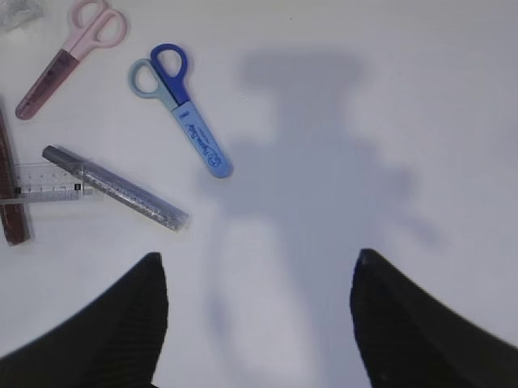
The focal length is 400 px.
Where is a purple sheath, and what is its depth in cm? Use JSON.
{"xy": [69, 56], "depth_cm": 34.0}
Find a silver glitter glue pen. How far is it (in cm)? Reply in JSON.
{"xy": [113, 187], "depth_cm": 31.6}
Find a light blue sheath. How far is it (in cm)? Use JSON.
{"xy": [182, 109], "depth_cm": 32.2}
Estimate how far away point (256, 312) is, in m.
0.304
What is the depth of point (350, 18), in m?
0.324
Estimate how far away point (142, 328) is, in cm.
9.7
